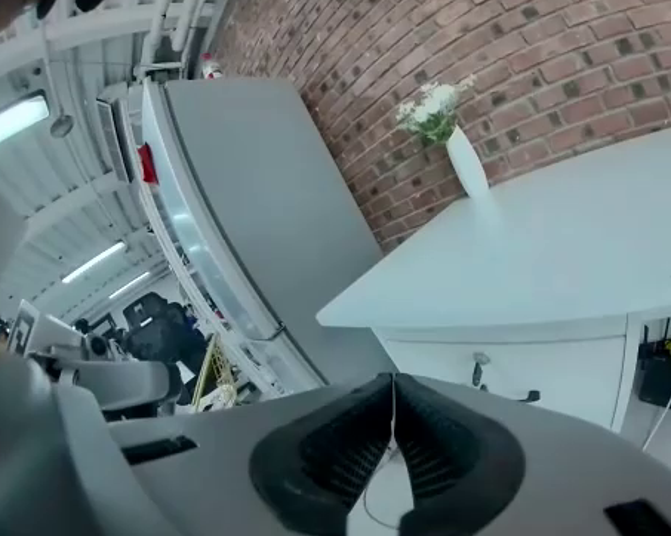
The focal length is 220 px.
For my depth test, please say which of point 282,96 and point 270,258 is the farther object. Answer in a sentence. Point 282,96 sits farther back.
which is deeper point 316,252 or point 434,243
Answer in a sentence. Point 316,252 is the farther one.
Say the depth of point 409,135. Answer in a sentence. The camera is 65.0 cm from point 409,135.
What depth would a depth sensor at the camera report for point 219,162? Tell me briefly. Somewhere near 59.4 cm.
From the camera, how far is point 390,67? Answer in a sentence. It's about 56.8 cm away.
